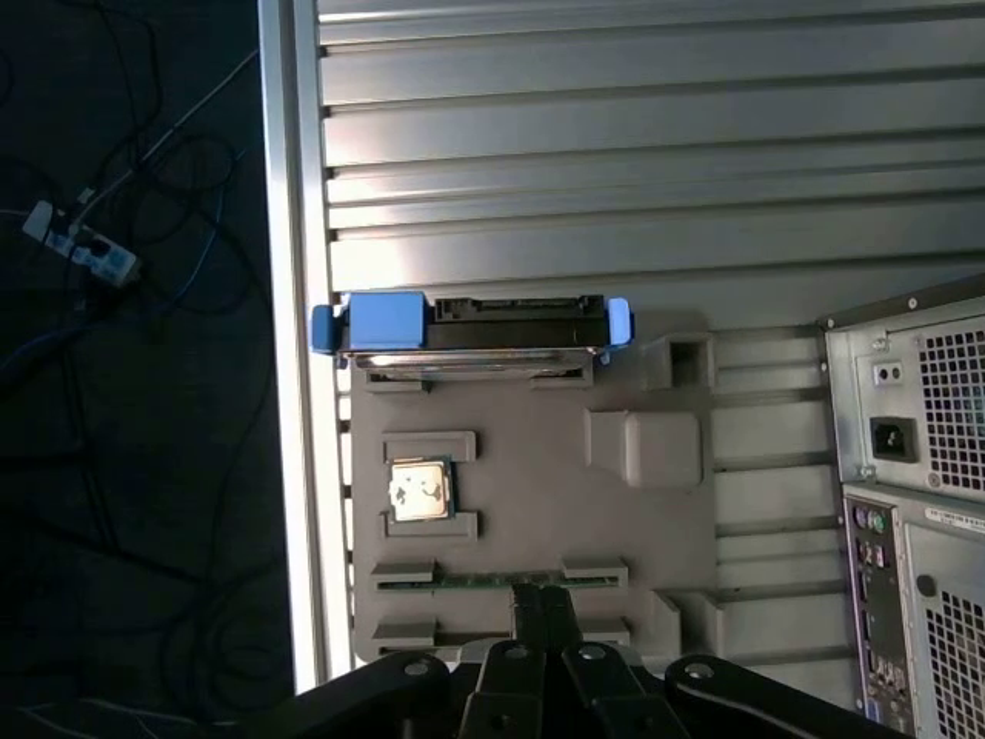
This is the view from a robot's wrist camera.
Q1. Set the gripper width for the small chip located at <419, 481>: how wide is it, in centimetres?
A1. Approximately 3.5 cm

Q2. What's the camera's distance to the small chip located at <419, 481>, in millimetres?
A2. Approximately 354 mm

